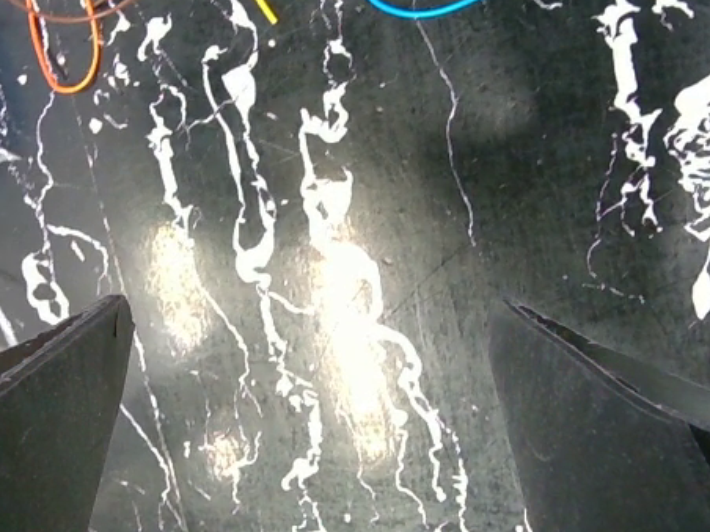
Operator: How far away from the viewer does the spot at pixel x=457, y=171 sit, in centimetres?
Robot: 23.6 cm.
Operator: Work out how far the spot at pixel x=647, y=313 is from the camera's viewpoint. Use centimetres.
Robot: 22.8 cm.
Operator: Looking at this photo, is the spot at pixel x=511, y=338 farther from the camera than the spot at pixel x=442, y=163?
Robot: No.
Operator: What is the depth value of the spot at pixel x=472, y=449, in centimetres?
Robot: 26.2 cm.
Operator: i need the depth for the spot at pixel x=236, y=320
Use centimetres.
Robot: 28.3 cm.
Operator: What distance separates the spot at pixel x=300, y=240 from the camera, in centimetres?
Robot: 26.3 cm.
